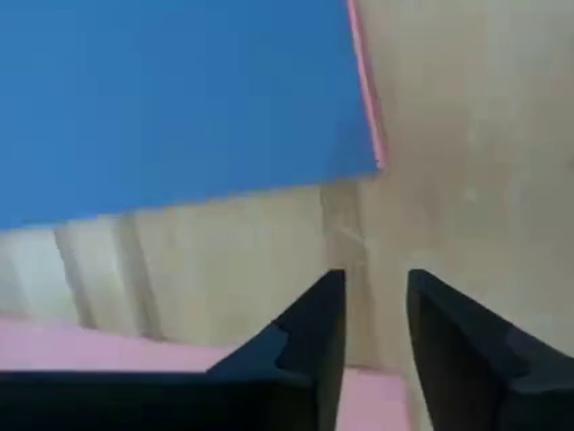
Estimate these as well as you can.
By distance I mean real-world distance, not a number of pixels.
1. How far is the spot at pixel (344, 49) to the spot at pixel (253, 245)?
approximately 8.3 centimetres
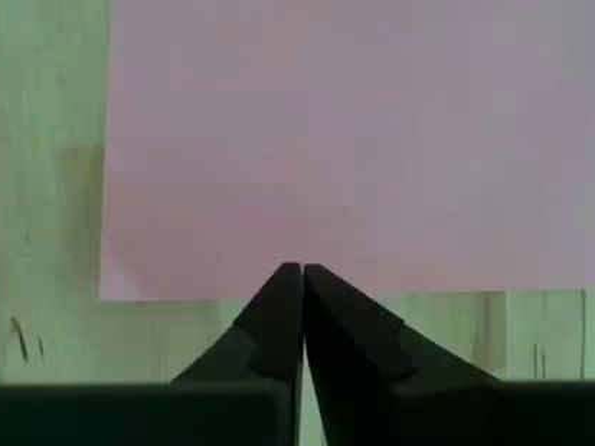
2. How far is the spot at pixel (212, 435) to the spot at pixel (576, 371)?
approximately 24.4 centimetres
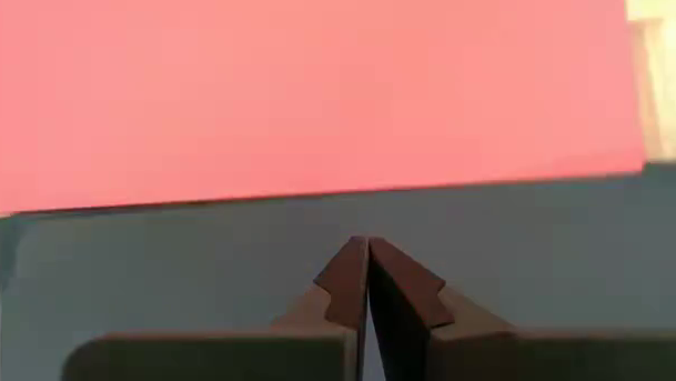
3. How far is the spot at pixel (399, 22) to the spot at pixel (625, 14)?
approximately 10.7 centimetres
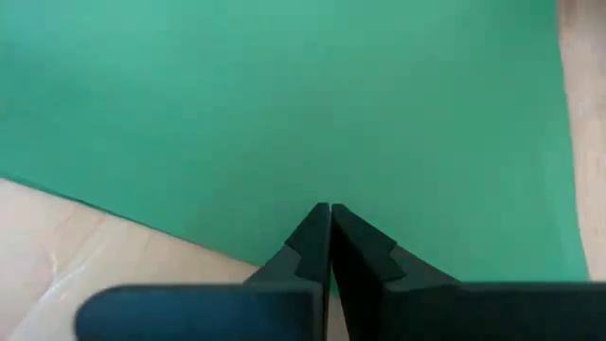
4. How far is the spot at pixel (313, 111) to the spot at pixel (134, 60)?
approximately 8.9 centimetres
